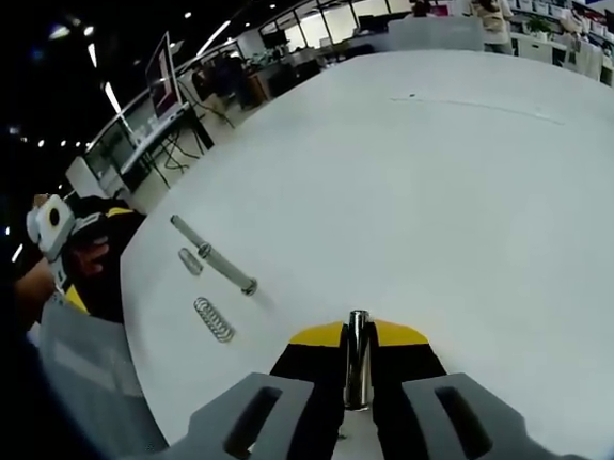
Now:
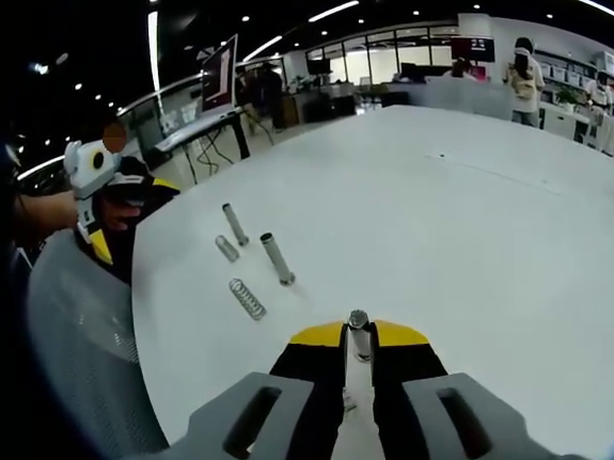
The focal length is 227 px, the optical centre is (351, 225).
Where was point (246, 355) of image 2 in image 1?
[225, 386]
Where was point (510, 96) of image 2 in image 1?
[479, 29]
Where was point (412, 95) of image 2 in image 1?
[376, 45]
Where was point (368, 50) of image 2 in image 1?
[322, 12]
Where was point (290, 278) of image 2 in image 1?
[252, 284]
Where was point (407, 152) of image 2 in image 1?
[374, 98]
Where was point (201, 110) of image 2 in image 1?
[157, 117]
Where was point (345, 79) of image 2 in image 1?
[304, 45]
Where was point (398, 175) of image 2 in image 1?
[366, 126]
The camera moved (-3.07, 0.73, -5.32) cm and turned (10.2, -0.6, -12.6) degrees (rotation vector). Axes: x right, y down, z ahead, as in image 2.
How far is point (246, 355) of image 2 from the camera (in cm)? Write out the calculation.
Match in image 1: (225, 386)
Lens distortion: too large to triangulate
Depth by eye: about 15.0 cm
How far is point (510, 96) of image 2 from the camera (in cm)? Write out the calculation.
Match in image 1: (479, 29)
Lens distortion: too large to triangulate
Depth by eye: about 70.0 cm
